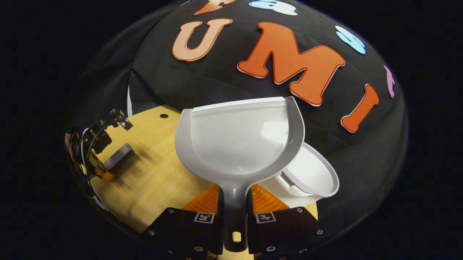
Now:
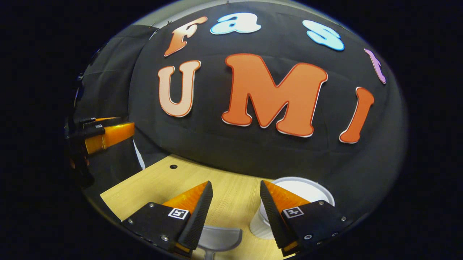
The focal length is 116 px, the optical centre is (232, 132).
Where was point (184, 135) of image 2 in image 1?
[187, 81]
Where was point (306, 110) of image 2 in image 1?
[320, 82]
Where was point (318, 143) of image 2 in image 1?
[321, 118]
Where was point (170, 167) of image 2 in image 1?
[160, 116]
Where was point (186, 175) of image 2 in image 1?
[175, 126]
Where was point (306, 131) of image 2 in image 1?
[316, 100]
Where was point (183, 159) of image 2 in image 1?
[175, 110]
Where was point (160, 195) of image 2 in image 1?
[142, 144]
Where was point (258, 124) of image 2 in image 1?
[273, 79]
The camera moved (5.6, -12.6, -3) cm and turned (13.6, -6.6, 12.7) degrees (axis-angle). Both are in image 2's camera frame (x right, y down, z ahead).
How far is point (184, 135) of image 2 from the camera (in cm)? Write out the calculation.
Same point in image 1: (187, 81)
Lens distortion: too large to triangulate
Depth ≈ 57.2 cm
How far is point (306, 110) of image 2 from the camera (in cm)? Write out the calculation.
Same point in image 1: (320, 82)
Lens distortion: too large to triangulate
Depth ≈ 35.3 cm
